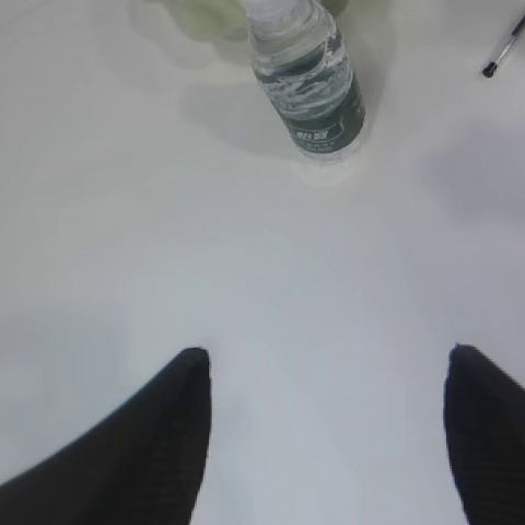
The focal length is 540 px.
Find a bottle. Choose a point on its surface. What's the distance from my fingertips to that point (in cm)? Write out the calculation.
Where the fingertips would meet: pixel (326, 386), depth ≈ 12.0 cm
Bottle: pixel (302, 68), depth ≈ 30.5 cm
Ahead = object depth - fingertip depth = 30.5 - 12.0 = 18.5 cm
Right of the fingertips ≈ -1.0 cm
Down from the fingertips ≈ -13.2 cm
Total distance = sqrt(ahead^2 + right^2 + down^2) = sqrt(18.5^2 + (-1.0)^2 + (-13.2)^2) = 22.7 cm
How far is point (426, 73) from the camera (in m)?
0.427
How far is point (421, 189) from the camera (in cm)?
40.3
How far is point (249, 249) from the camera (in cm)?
42.2
